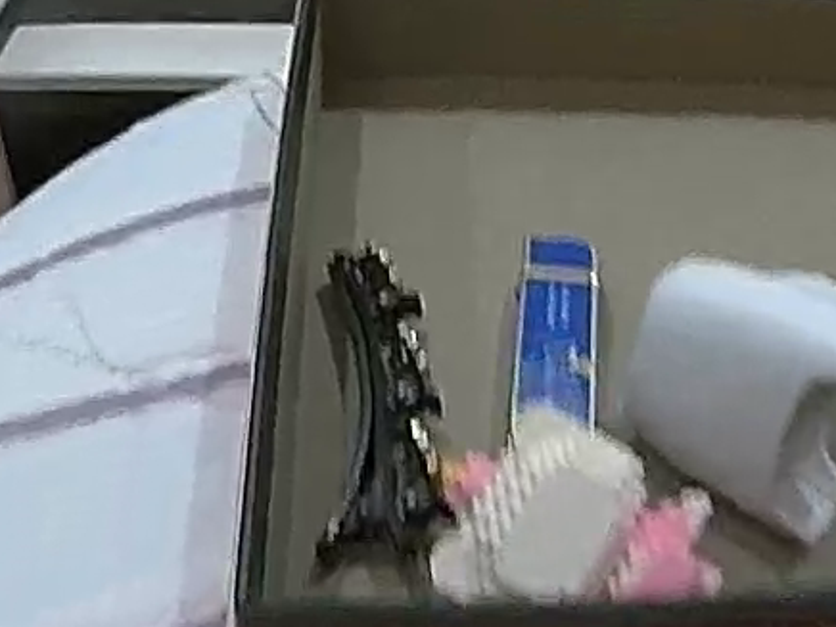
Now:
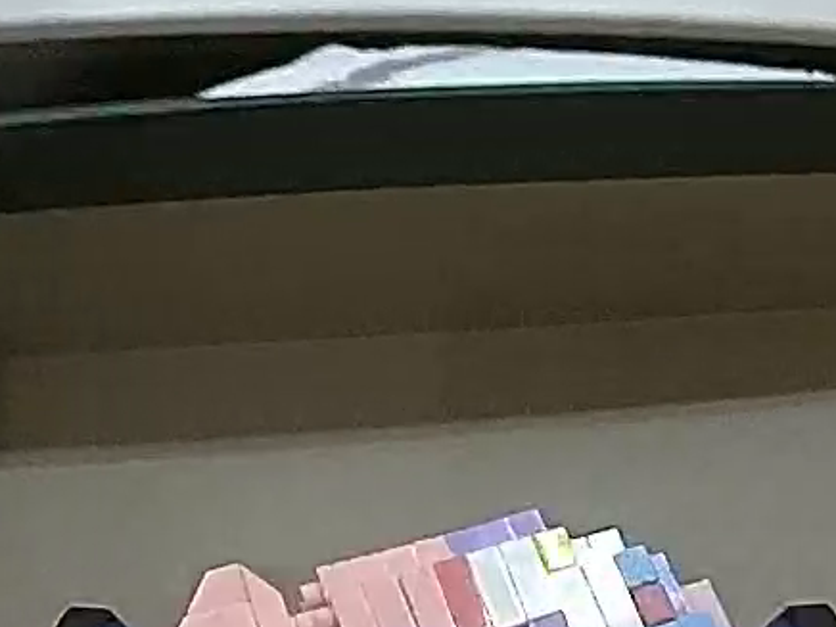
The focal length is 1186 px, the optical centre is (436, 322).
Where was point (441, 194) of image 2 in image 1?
out of view
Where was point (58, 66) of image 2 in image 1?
hidden
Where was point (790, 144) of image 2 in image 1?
out of view
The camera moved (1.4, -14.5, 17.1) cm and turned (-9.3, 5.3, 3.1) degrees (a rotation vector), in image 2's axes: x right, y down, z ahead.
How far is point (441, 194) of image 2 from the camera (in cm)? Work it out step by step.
In image 1: out of view, so can't triangulate
Depth: about 17.3 cm
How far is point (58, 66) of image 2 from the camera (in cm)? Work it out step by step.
In image 1: hidden, so can't triangulate
Depth: about 74.0 cm
